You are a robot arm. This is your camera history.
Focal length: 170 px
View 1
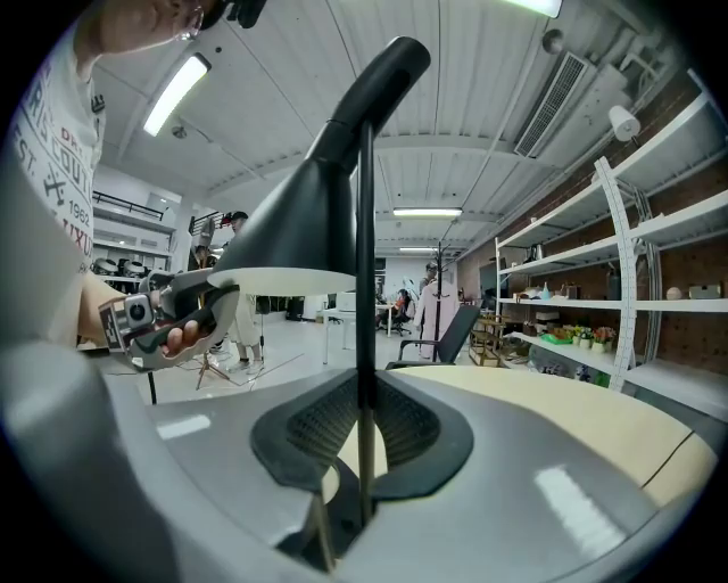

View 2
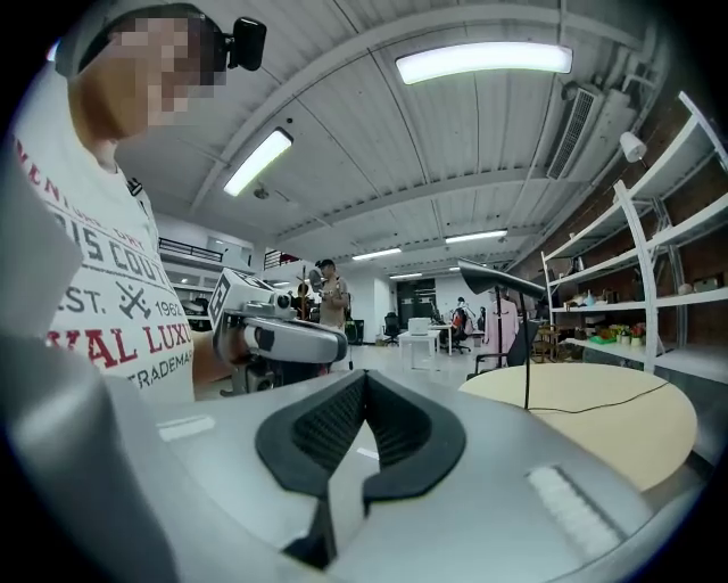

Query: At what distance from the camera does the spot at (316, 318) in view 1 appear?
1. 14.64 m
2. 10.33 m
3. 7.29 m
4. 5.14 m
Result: 4. 5.14 m
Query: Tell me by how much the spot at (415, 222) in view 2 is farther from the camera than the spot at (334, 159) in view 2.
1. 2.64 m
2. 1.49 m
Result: 2. 1.49 m
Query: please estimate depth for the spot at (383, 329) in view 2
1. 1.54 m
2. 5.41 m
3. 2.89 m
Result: 2. 5.41 m
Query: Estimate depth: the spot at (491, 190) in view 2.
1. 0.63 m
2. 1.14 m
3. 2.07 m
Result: 3. 2.07 m
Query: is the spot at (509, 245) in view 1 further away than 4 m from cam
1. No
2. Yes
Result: 1. No
